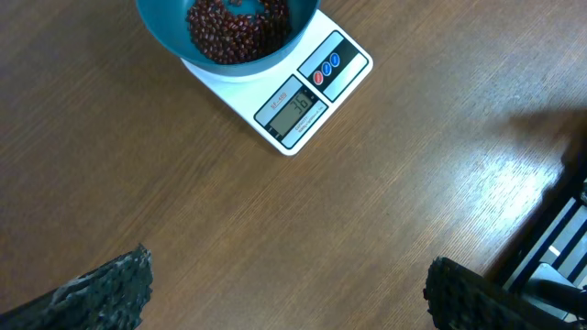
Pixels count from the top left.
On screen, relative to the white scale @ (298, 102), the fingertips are lower.
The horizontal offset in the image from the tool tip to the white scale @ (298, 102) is 0.5 cm to the right.
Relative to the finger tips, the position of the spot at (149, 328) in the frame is lower.
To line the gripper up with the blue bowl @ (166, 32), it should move 12.2 cm to the left and 6.2 cm up.
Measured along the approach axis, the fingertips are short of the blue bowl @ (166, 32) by 24.0 cm.
